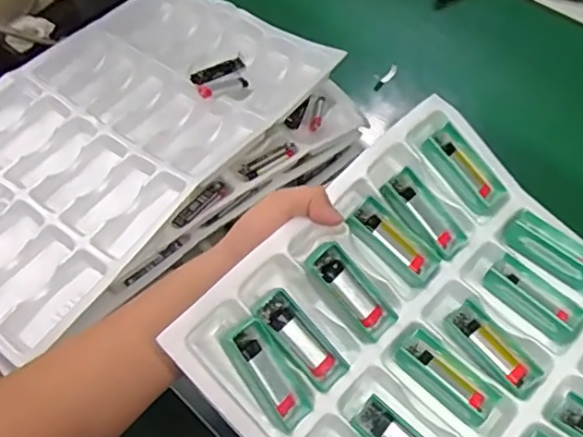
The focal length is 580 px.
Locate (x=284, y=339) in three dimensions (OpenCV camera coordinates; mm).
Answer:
(-5, 87, 408)

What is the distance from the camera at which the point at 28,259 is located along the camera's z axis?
578 millimetres

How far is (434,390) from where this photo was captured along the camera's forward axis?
0.415m

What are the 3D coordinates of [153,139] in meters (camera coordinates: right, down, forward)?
(-0.153, -0.087, 0.663)

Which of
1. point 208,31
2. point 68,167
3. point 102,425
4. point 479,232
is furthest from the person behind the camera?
point 208,31

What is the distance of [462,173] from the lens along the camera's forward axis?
19.52 inches

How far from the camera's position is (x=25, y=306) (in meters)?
0.544

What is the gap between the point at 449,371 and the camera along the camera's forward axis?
42.0 centimetres

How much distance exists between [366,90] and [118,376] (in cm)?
52.9

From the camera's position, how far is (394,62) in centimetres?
82.9

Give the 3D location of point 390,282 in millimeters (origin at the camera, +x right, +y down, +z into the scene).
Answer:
(78, 50, 443)

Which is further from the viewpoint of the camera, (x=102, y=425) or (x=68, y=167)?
(x=68, y=167)

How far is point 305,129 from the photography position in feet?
2.257

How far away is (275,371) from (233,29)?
484 millimetres

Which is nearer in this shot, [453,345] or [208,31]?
[453,345]

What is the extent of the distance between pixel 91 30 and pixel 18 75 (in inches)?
4.83

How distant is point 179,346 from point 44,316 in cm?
24.7

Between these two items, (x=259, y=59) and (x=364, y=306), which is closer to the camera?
(x=364, y=306)

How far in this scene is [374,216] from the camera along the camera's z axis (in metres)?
0.461

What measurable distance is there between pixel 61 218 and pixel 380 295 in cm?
34.7

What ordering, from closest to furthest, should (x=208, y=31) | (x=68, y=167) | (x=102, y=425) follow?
(x=102, y=425) → (x=68, y=167) → (x=208, y=31)

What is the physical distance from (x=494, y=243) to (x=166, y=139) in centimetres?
37.6

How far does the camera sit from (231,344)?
0.396 metres
